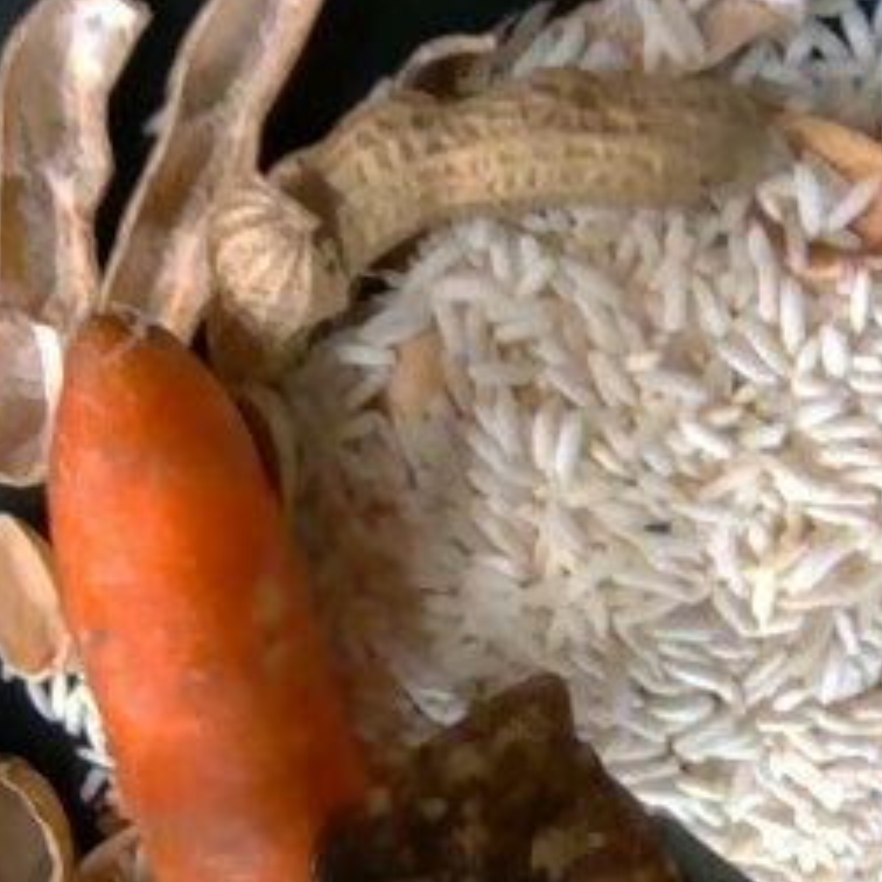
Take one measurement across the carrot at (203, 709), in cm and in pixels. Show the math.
Real size ~ 2.1 cm
Endpoints: (108, 741), (331, 668)
Size in the image = sqrt((331 - 108)**2 + (741 - 668)**2) = 235 px
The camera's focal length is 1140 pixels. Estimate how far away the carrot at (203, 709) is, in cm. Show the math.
Distance = focal length * real size / size in the image = 1140 * 2.1 / 235 = 10.2 cm
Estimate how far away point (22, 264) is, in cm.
11.5
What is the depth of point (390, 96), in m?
0.104
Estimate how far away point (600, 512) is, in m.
0.114
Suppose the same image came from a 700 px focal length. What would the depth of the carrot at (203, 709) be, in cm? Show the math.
Distance = focal length * real size / size in the image = 700 * 2.1 / 235 = 6.3 cm
